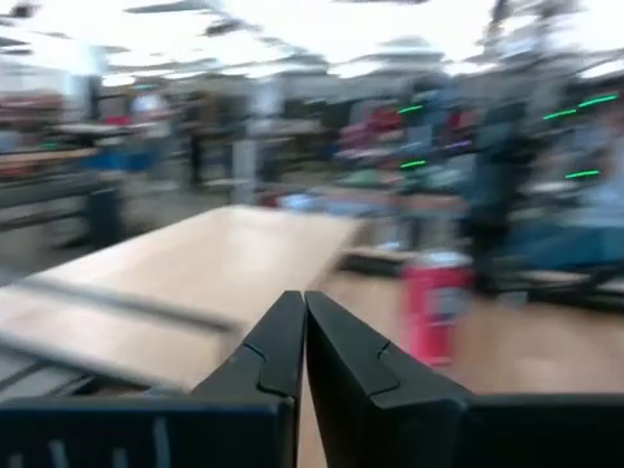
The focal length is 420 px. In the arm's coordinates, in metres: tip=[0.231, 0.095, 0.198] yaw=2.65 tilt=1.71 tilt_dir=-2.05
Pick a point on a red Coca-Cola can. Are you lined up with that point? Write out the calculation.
Red Coca-Cola can: at (436, 300)
Going straight down, the gripper lands: below the picture
Offset right in the picture ≈ 0.172 m
Offset up in the picture ≈ 0.321 m
Picture right, in the arm's axes = (cos(yaw), sin(yaw)) = (cos(2.65), sin(2.65)) = (-0.882, 0.472)
Picture up, in the arm's axes = (-sin(yaw), cos(yaw)) = (-0.472, -0.882)
Move = offset right × picture right + offset up × picture up = 0.172 × (-0.882, 0.472) + 0.321 × (-0.472, -0.882) = (-0.303, -0.202) m
Goal = tip + move = (0.231, 0.095) + (-0.303, -0.202) = (-0.072, -0.107) m
Length of the move = √((-0.303)² + (-0.202)²) = 0.364 m
Lined up (within 0.02 m)? 0.364 ≥ 0.02, so no
